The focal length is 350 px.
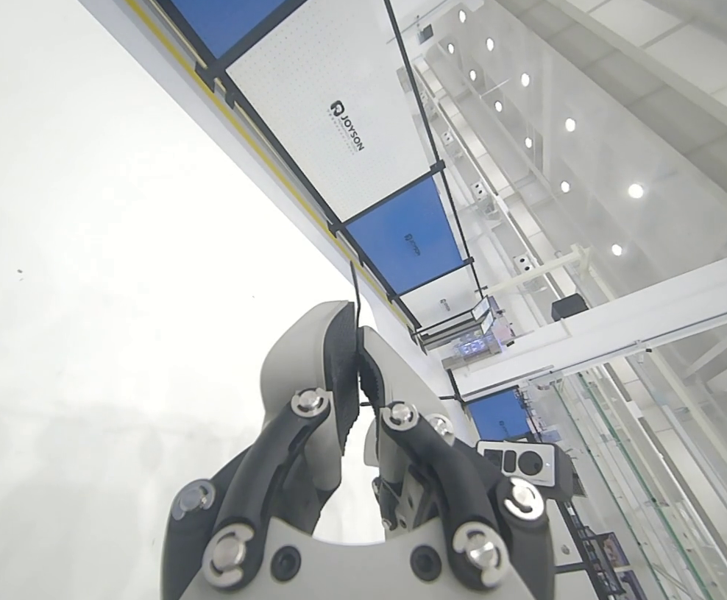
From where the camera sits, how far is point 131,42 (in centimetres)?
148.3

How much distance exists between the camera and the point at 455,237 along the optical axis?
3.122 meters

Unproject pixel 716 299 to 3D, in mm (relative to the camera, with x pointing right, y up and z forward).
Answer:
(3114, 6, 2930)

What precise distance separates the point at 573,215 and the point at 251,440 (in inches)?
228.83

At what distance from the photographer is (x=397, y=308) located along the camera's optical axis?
3820 mm

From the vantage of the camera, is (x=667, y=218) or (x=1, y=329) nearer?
(x=1, y=329)

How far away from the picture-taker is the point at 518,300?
15.657ft

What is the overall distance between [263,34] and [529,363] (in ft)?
12.263

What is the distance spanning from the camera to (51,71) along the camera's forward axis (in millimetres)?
250

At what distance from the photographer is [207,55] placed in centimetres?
192.3

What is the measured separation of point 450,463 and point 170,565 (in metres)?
0.063

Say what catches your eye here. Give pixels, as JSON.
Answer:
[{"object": "zip tie", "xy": [357, 294]}]

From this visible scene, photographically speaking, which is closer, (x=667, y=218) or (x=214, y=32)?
(x=214, y=32)

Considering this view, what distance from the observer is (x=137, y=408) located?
0.638 ft

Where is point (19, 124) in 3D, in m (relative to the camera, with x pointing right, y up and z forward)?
(-0.217, 0.110, 0.210)

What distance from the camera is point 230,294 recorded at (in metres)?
0.329

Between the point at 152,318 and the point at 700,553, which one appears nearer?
the point at 152,318

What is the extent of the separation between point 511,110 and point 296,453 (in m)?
6.691
